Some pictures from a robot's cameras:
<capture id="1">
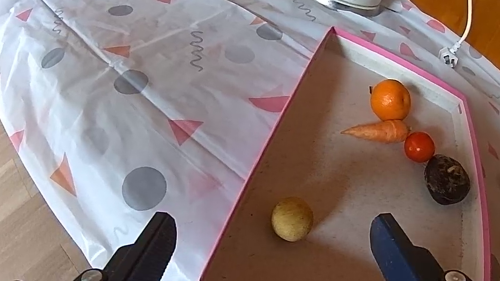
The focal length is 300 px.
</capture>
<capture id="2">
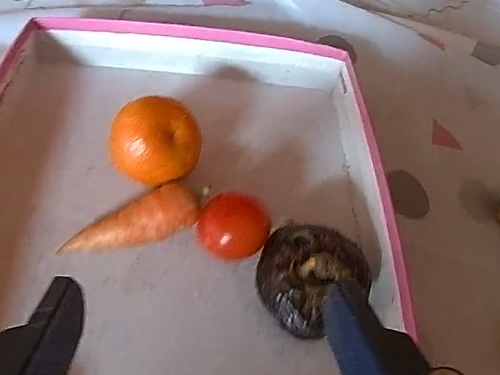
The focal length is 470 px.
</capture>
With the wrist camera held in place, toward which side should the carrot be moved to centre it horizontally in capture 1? left
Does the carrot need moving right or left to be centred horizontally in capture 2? right
